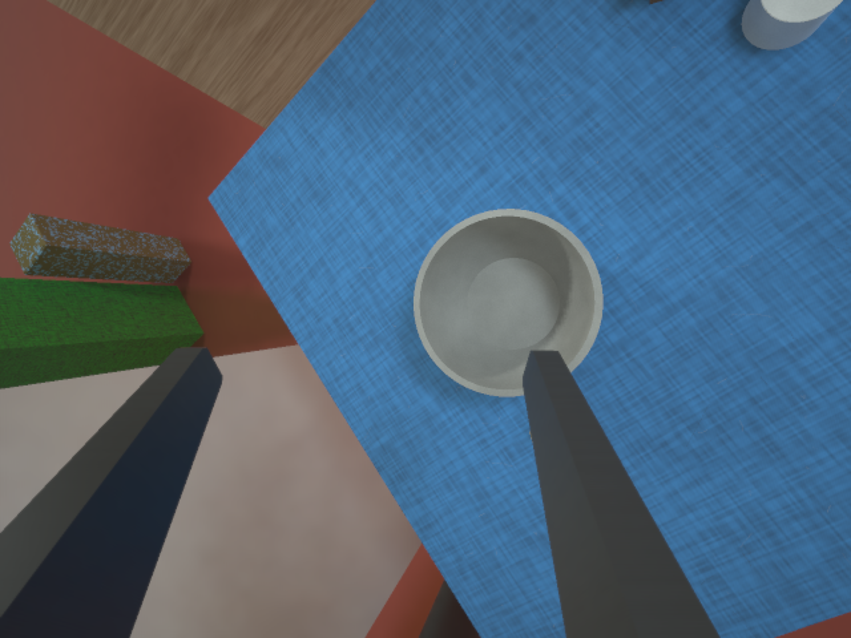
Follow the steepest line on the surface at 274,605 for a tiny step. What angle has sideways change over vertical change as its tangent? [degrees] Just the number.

0

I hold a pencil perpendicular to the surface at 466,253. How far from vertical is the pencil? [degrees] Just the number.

66

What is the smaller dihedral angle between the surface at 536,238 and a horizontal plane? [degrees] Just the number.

68

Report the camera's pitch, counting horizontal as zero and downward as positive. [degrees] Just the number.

70

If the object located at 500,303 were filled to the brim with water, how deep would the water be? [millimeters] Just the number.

47

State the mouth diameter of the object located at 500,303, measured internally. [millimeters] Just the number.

99

